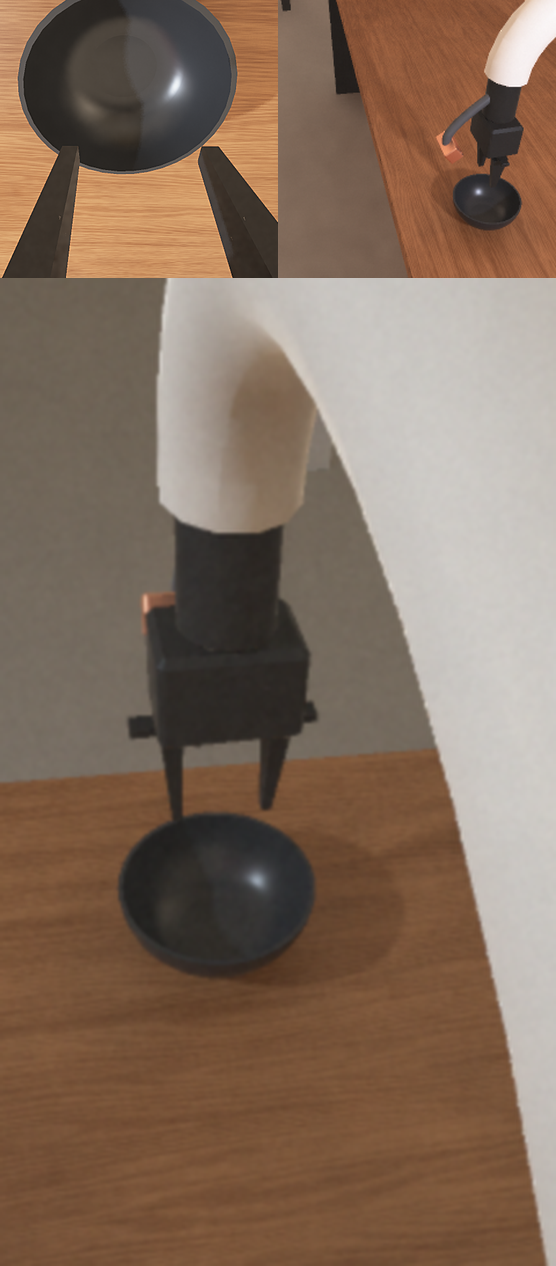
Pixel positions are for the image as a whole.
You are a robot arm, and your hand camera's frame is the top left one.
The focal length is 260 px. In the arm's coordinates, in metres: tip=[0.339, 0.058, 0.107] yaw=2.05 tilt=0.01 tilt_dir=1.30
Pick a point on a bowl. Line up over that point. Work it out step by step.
Bowl: at (127, 76)
Spot straight below the gripper: (126, 56)
Error right in the image ≈ 0.001 m
Error up in the image ≈ -0.015 m
Image right, in the arm's axes = (cos(yaw), sin(yaw)) = (cos(2.05), sin(2.05)) = (-0.461, 0.887)
Image up, in the arm's axes = (-sin(yaw), cos(yaw)) = (-0.887, -0.461)
Move = error right × image right + error up × image up = 0.001 × (-0.461, 0.887) + (-0.015) × (-0.887, -0.461) = (0.013, 0.008) m
Goal = tip + move = (0.339, 0.058) + (0.013, 0.008) = (0.352, 0.066) m
Distance to move = √(0.013² + 0.008²) = 0.015 m
Lined up already (within 0.02 m)? 0.015 < 0.02, so yes
